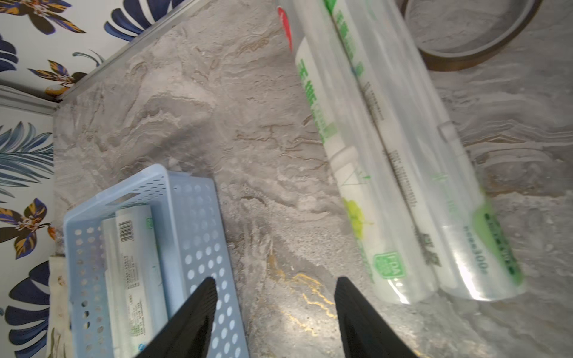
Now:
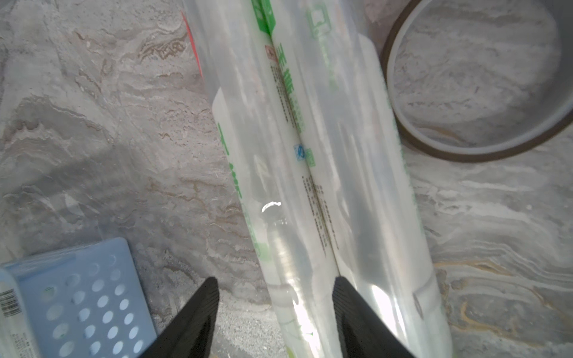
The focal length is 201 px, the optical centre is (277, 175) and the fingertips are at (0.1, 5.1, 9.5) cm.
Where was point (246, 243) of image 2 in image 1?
[309, 163]
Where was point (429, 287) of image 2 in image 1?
[449, 124]
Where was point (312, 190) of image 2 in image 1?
[360, 90]
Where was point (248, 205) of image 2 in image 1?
[319, 105]
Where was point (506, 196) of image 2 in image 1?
[504, 85]
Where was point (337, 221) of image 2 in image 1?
[380, 100]
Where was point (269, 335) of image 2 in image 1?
[328, 239]
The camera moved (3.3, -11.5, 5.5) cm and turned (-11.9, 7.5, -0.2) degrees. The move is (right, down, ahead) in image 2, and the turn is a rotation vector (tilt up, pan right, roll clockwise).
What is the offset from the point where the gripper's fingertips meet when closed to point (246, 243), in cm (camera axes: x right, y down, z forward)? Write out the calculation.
Same point in image 1: (309, 163)
Lens distortion: small
Corrected for the turn = (309, 163) rotated by (11.9, -7.5, 0.2) degrees = (283, 120)
Disparity in y = 120 - 243 = -123 px
Pixels from centre = 120 - 175 = -55 px
Depth = (focal length · move down - pixels from centre · move ahead) / disparity = (201 · (-11.5) - (-55) · 5.5) / (-123) = (-2311.5 - (-302.5)) / (-123) = -2009 / (-123) = 16.3 cm
Right of the camera ≈ -2.5 cm
Down from the camera ≈ 5.2 cm
Offset = (right, down, depth) - fingertips = (-2.5, 5.2, 16.3) - (0.1, 5.1, 9.5) = (-2.6, 0.1, 6.8) cm
Would closing now pinch that exact spot? no
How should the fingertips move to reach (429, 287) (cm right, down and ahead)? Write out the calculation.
Same point in image 1: (449, 124)
Lens distortion: small
Corrected for the turn = (449, 124) rotated by (11.9, -7.5, 0.2) degrees = (418, 85)
Disparity in y = 85 - 287 = -202 px
Pixels from centre = 85 - 175 = -90 px
Depth = (focal length · move down - pixels from centre · move ahead) / disparity = (201 · (-11.5) - (-90) · 5.5) / (-202) = (-2311.5 - (-495)) / (-202) = -1816.5 / (-202) = 9.0 cm
Right of the camera ≈ 6.8 cm
Down from the camera ≈ 4.7 cm
Offset = (right, down, depth) - fingertips = (6.8, 4.7, 9.0) - (0.1, 5.1, 9.5) = (6.7, -0.4, -0.5) cm
Would closing now pinch that exact spot? no
